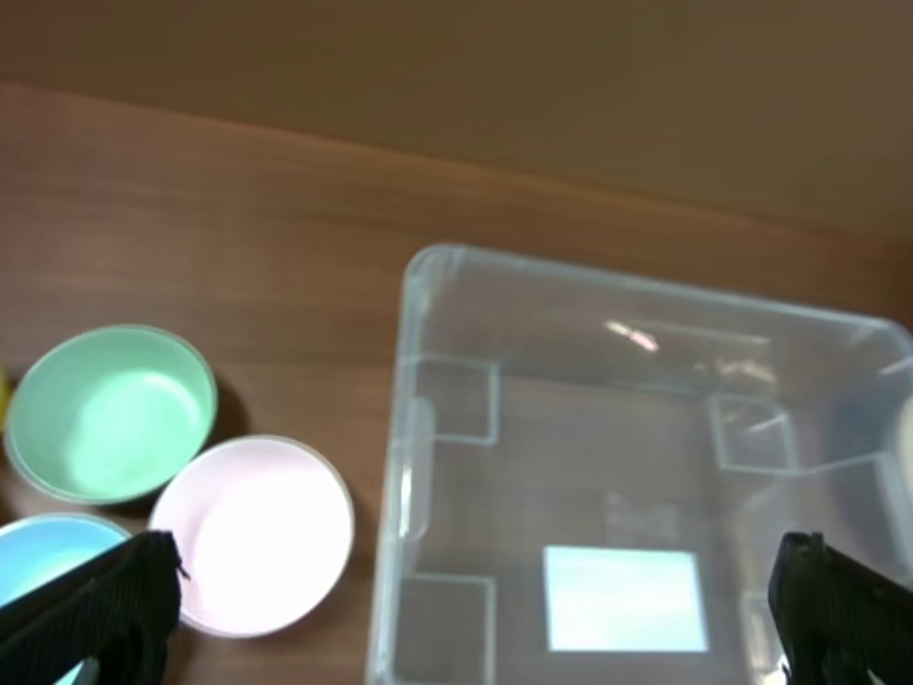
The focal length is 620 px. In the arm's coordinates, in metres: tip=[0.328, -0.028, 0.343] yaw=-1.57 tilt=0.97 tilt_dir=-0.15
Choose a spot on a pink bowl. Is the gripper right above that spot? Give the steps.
Pink bowl: at (255, 512)
Where the gripper would land: (367, 640)
Gap right in the picture: about -0.074 m
Gap up in the picture: about 0.083 m
Picture right, in the arm's axes = (cos(yaw), sin(yaw)) = (cos(-1.57), sin(-1.57)) = (0.001, -1.000)
Picture up, in the arm's axes = (-sin(yaw), cos(yaw)) = (1.000, 0.001)
Move = gap right * picture right + gap up * picture up = -0.074 * (0.001, -1.000) + 0.083 * (1.000, 0.001) = (0.083, 0.074) m
Target = tip + move = (0.328, -0.028) + (0.083, 0.074) = (0.411, 0.046) m
Distance to move = sqrt(0.083^2 + 0.074^2) = 0.111 m
Lined up (within 0.02 m)? 0.111 >= 0.02, so no
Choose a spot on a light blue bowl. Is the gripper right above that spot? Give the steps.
Light blue bowl: at (40, 545)
Where the gripper would land: (367, 640)
Gap right in the picture: about -0.192 m
Gap up in the picture: about 0.051 m
Picture right, in the arm's axes = (cos(yaw), sin(yaw)) = (cos(-1.57), sin(-1.57)) = (0.001, -1.000)
Picture up, in the arm's axes = (-sin(yaw), cos(yaw)) = (1.000, 0.001)
Move = gap right * picture right + gap up * picture up = -0.192 * (0.001, -1.000) + 0.051 * (1.000, 0.001) = (0.051, 0.192) m
Target = tip + move = (0.328, -0.028) + (0.051, 0.192) = (0.379, 0.164) m
Distance to move = sqrt(0.051^2 + 0.192^2) = 0.199 m
Lined up (within 0.02 m)? 0.199 >= 0.02, so no
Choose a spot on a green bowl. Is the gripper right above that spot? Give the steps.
Green bowl: at (111, 411)
Where the gripper would land: (367, 640)
Gap right in the picture: about -0.184 m
Gap up in the picture: about 0.146 m
Picture right, in the arm's axes = (cos(yaw), sin(yaw)) = (cos(-1.57), sin(-1.57)) = (0.001, -1.000)
Picture up, in the arm's axes = (-sin(yaw), cos(yaw)) = (1.000, 0.001)
Move = gap right * picture right + gap up * picture up = -0.184 * (0.001, -1.000) + 0.146 * (1.000, 0.001) = (0.146, 0.184) m
Target = tip + move = (0.328, -0.028) + (0.146, 0.184) = (0.474, 0.156) m
Distance to move = sqrt(0.146^2 + 0.184^2) = 0.235 m
Lined up (within 0.02 m)? 0.235 >= 0.02, so no
